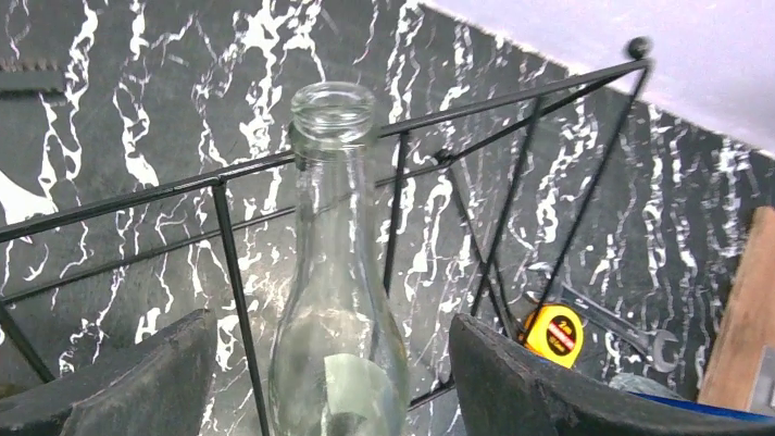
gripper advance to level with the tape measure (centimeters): 15
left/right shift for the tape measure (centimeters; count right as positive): 21
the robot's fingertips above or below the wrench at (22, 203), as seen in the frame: below
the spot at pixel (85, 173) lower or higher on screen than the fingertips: higher
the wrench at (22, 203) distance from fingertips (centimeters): 28
